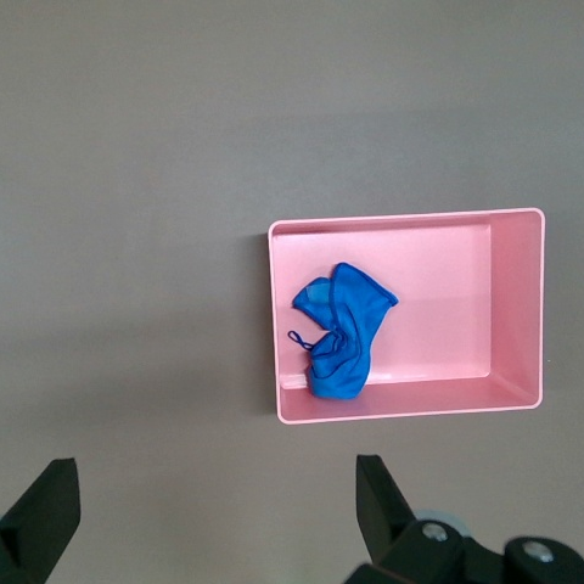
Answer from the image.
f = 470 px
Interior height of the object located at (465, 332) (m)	0.09 metres
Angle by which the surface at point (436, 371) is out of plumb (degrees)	88 deg
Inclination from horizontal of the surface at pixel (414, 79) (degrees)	0 deg
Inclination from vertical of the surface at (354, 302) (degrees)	75 deg
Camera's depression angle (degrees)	81 deg
